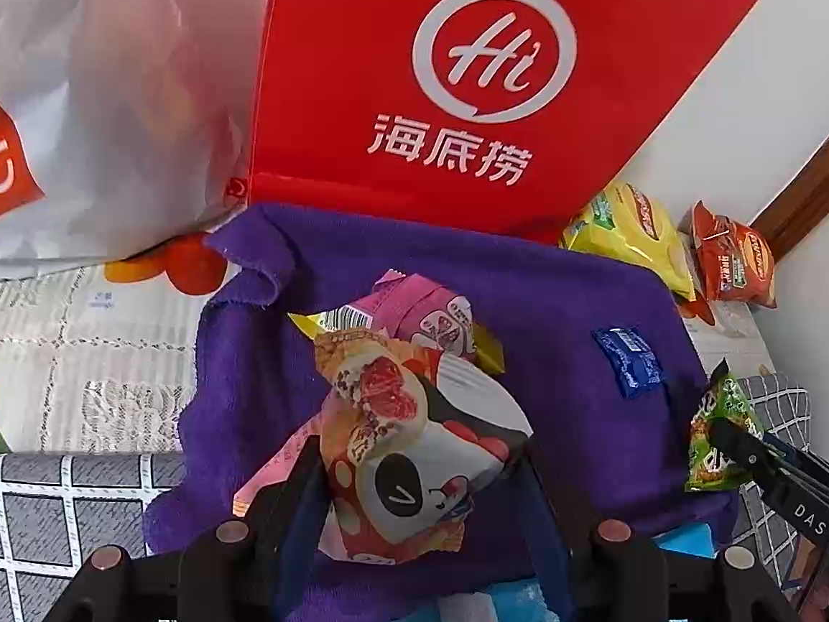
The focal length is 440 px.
teleop here, will the panda-print snack bag seen at [419, 430] fit between the pads at 100 millimeters open?
yes
Depth of the panda-print snack bag seen at [419, 430] from the viewer, in millimetres?
93 millimeters
